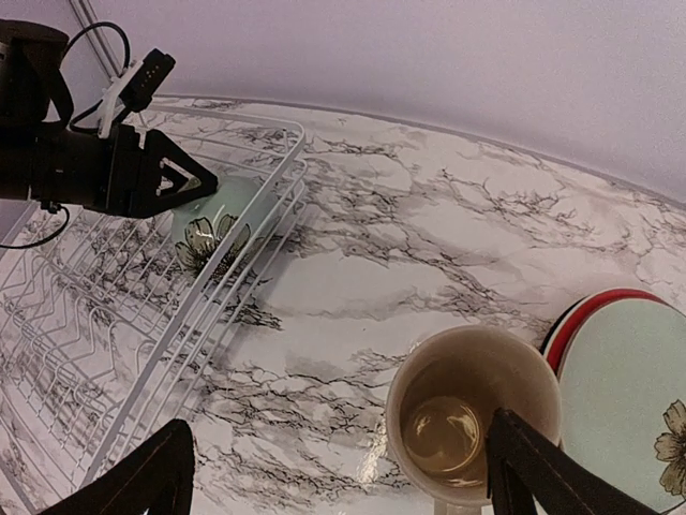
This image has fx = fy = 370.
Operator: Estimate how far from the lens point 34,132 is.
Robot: 18.7 centimeters
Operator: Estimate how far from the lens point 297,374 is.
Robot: 31.9 centimeters
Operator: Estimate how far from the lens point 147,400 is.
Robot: 31.8 centimeters
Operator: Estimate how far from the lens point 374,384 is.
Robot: 30.5 centimeters
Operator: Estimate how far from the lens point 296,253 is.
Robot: 39.0 centimeters
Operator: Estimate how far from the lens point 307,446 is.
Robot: 28.2 centimeters
